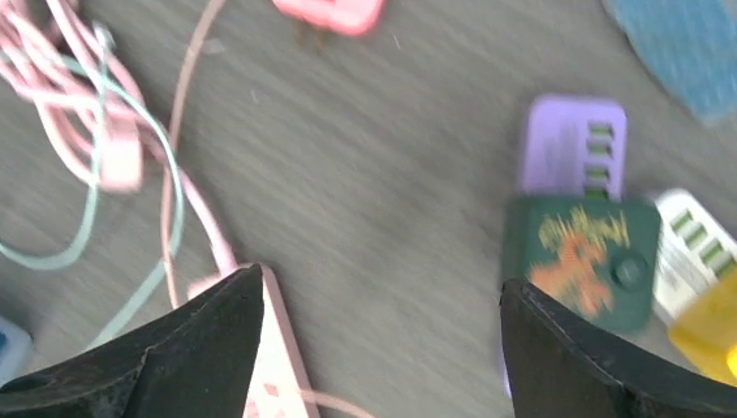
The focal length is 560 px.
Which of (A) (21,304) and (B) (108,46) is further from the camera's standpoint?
(A) (21,304)

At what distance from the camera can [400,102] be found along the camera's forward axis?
1.055 feet

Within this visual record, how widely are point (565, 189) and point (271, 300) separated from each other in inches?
6.53

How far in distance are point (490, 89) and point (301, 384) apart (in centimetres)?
19.5

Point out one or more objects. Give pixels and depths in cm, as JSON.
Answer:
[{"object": "adapter", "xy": [581, 259], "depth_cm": 22.4}, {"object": "strip", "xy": [572, 142], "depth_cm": 28.2}]

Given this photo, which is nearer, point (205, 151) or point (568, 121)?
point (568, 121)

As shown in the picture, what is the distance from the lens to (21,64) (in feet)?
1.036

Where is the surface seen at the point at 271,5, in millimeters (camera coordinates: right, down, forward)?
(-56, -117, 330)

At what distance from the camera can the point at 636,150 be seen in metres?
0.308

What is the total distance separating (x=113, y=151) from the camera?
29.1cm

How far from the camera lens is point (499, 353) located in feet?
1.033

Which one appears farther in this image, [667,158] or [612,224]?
[667,158]

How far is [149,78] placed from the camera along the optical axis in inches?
13.28

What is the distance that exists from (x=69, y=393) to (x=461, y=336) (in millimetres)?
268

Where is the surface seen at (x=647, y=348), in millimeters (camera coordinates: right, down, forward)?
(156, 78, 306)

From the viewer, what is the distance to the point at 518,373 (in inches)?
4.93

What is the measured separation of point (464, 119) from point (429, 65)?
0.036 metres

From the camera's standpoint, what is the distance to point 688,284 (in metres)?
0.275
